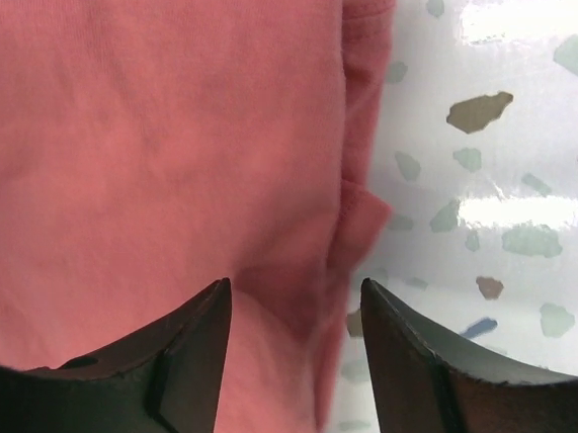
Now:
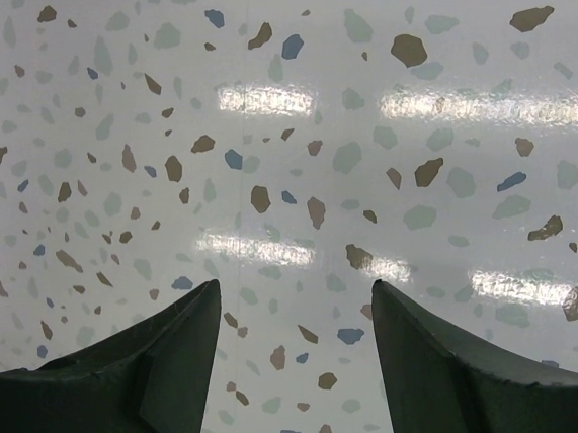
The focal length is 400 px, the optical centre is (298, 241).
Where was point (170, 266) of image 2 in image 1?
hidden
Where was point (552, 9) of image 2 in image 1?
[509, 97]
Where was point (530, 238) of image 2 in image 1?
hidden
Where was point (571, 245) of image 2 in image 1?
hidden
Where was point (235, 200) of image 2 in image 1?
hidden
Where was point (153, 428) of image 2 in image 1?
on the gripper
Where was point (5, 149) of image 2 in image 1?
out of view
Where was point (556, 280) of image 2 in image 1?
out of view
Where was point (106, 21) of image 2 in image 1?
out of view
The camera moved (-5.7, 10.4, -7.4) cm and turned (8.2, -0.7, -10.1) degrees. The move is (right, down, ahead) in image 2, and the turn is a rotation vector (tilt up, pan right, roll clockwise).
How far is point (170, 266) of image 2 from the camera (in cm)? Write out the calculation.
Same point in image 1: hidden, so can't triangulate
Estimated depth ≈ 31.1 cm
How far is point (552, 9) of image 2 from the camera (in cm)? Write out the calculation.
Same point in image 1: (509, 97)
Lens distortion: small
Corrected for the turn = (509, 97) rotated by (-8.2, 0.7, 10.1) degrees = (525, 196)
Parallax in y = 196 − 9 = 187 px
Pixels from centre = 196 − 241 = -45 px
Depth = (focal length × move down − pixels from centre × move ahead) ÷ parallax = (400 × 10.4 − (-45) × (-7.4)) ÷ 187 = (4160 − 333) ÷ 187 = 3827 ÷ 187 = 20.5 cm
